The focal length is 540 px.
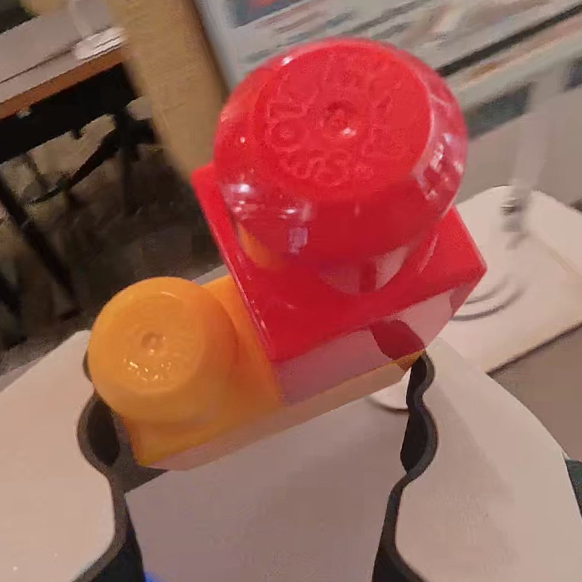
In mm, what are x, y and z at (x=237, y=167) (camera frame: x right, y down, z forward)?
(-6, -13, 60)

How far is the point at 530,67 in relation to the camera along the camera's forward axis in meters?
0.30

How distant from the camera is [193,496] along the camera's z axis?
0.34 meters

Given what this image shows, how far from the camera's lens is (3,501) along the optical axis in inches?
2.84

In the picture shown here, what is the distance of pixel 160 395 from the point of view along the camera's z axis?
87mm

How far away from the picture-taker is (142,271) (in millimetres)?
1882

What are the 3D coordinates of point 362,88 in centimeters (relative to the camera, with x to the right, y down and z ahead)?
(0.7, -2.0, 6.0)

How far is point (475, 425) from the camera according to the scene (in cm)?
9.5

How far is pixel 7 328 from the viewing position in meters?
1.82

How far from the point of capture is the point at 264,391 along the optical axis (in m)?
0.10

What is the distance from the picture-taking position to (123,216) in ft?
7.24
